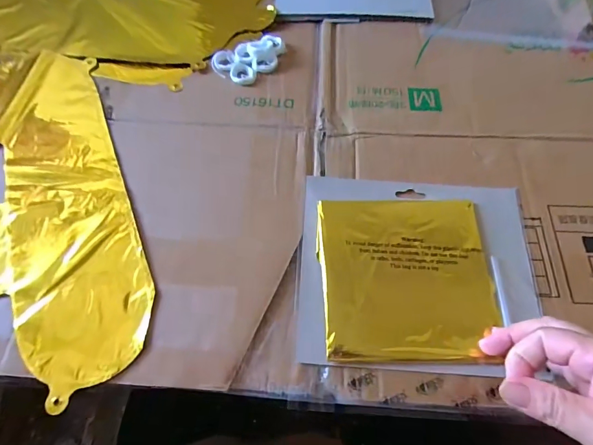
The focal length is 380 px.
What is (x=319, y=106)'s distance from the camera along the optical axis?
0.402 metres

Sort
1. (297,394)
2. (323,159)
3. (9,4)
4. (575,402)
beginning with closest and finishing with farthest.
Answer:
(575,402)
(297,394)
(323,159)
(9,4)

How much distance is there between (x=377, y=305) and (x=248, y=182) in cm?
16.3

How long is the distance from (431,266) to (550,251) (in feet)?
0.356

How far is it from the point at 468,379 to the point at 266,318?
6.28 inches

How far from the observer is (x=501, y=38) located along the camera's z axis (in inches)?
17.71

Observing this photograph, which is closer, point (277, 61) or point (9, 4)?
point (277, 61)

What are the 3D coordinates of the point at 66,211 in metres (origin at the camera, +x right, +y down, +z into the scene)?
(-0.211, -0.010, 0.345)

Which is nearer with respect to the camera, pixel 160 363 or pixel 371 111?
pixel 160 363

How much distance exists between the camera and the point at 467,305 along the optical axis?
300mm

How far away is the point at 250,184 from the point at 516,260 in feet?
0.798

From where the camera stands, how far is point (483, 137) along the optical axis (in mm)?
375

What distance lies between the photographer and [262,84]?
0.418m

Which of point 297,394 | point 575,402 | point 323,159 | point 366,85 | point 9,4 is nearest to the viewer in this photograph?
point 575,402

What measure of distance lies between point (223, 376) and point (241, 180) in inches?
6.82

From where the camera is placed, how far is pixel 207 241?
0.332m

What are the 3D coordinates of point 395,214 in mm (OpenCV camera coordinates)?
(87, -7, 332)

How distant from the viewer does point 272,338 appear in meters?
0.298

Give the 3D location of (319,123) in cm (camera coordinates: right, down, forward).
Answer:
(2.4, -10.3, 39.2)

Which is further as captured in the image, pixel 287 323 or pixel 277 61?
pixel 277 61

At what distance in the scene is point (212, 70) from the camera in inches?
16.72

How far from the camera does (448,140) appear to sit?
37.7cm

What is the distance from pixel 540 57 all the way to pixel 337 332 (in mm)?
390
